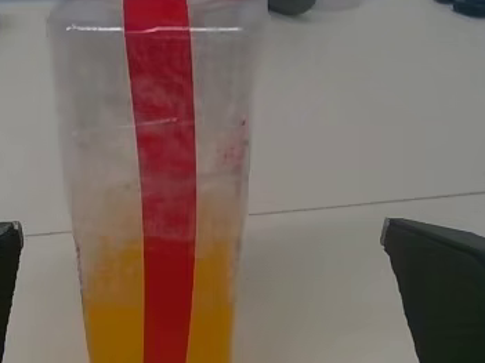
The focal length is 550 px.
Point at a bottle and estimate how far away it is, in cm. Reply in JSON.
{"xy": [155, 29], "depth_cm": 10.3}
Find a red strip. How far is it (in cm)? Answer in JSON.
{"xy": [155, 2], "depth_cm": 10.4}
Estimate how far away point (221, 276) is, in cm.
13.7
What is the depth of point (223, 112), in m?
0.113
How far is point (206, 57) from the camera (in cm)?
10.6
